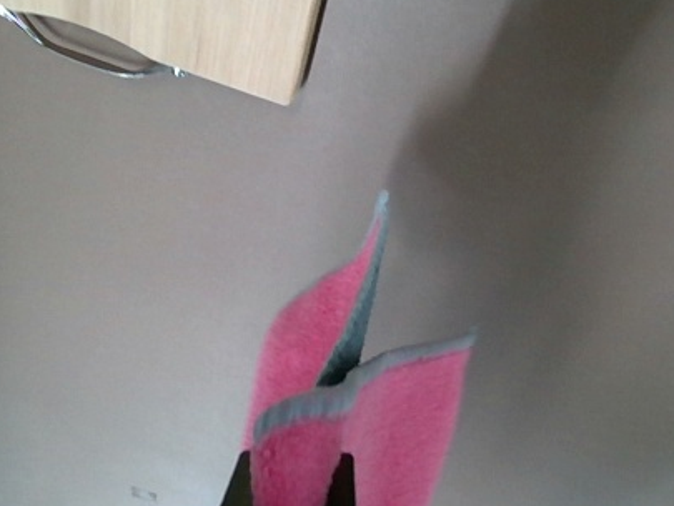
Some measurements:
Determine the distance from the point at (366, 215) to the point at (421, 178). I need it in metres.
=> 0.043 metres
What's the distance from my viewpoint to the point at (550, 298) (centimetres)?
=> 39.2 centimetres
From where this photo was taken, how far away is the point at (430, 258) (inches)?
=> 15.6 inches
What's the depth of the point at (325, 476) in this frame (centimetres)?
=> 12.5 centimetres
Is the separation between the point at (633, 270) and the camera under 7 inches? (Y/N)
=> N
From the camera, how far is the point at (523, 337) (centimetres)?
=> 41.5 centimetres
